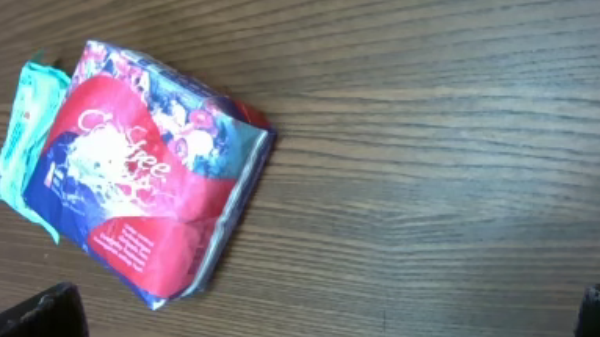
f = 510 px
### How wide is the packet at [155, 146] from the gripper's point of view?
5.3 in

